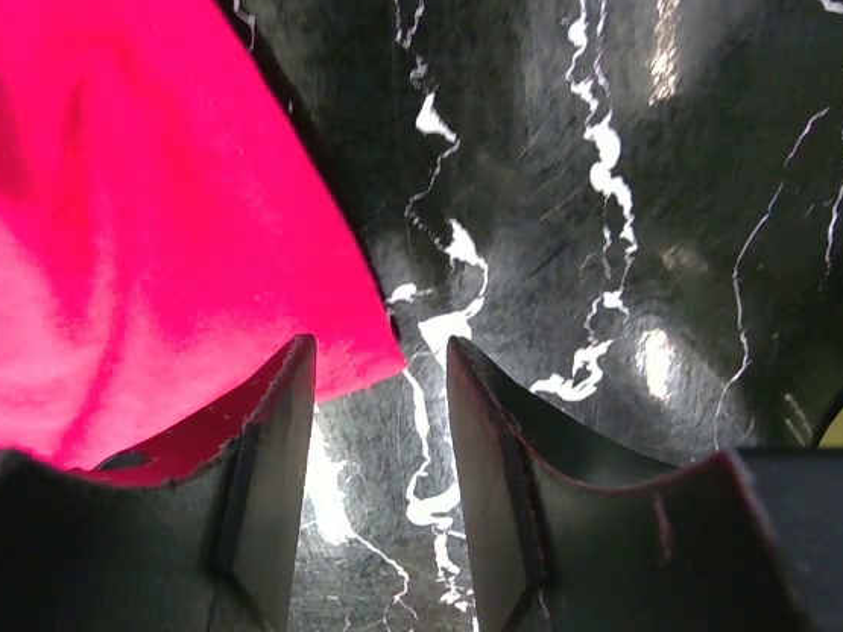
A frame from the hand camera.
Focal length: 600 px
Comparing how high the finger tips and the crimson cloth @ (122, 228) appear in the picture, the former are lower.
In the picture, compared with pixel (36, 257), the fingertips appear lower.
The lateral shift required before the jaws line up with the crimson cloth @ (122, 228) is 6 cm to the left.
